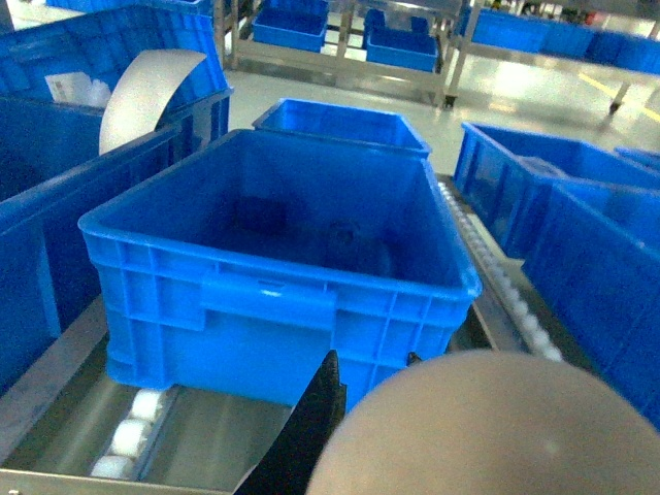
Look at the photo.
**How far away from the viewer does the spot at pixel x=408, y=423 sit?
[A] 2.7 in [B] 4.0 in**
A

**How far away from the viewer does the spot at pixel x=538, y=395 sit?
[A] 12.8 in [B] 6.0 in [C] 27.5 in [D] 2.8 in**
D

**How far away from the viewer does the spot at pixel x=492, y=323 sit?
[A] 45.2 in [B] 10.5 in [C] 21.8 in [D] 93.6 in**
C

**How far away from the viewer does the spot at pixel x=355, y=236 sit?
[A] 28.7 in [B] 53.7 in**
A

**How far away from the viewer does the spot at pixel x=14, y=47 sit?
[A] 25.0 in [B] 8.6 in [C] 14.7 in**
A

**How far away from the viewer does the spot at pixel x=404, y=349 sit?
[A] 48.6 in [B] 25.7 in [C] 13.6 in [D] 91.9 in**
C

